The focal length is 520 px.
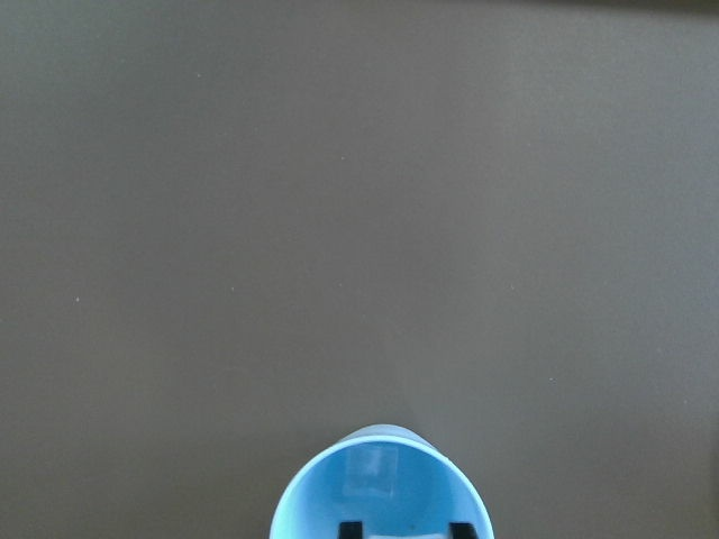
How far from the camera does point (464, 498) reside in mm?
190

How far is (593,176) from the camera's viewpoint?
0.872 ft

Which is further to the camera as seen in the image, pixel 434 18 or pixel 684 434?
pixel 434 18

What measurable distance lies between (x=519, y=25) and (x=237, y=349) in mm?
227

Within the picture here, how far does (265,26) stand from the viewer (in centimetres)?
28.6

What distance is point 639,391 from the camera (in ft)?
0.828

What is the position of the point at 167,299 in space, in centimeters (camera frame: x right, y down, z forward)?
(-10.1, 1.6, 27.2)

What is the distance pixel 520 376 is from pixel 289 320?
0.391 ft

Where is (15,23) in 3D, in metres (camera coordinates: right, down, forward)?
(-0.198, -0.141, 0.296)

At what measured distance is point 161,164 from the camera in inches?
11.04

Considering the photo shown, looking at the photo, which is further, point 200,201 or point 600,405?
point 200,201

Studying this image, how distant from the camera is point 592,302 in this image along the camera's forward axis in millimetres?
259

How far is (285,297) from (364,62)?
0.437 ft

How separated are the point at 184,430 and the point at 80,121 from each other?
6.98 inches

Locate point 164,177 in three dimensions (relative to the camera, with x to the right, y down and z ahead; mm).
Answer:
(-106, -48, 279)

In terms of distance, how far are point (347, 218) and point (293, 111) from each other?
0.216 ft

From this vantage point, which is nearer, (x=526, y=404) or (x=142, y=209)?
(x=526, y=404)

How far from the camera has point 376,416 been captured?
258mm

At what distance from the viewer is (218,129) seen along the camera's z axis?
28.1cm

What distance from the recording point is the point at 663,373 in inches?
9.95

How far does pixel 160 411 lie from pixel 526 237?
0.678 ft
